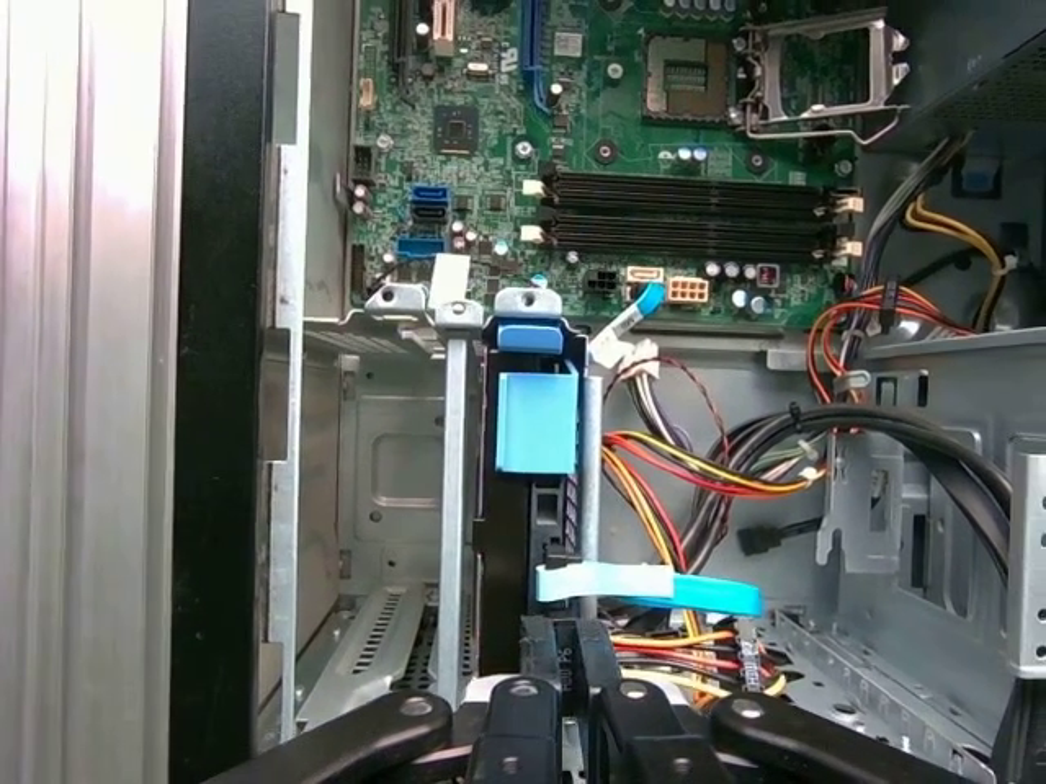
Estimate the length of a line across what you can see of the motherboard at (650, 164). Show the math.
Physical size ≈ 24.5 cm
Edges: (350, 164), (853, 164)
Size in the image = 853 − 350 = 503 px
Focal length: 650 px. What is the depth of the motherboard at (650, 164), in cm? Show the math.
Distance from the camera = focal length × physical size / size in the image = 650 × 24.5 / 503 = 31.7 cm
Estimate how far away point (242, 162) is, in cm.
14.8
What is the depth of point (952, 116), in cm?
28.5
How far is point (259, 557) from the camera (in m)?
0.15
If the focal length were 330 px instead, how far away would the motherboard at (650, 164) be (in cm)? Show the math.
Distance from the camera = focal length × physical size / size in the image = 330 × 24.5 / 503 = 16.1 cm
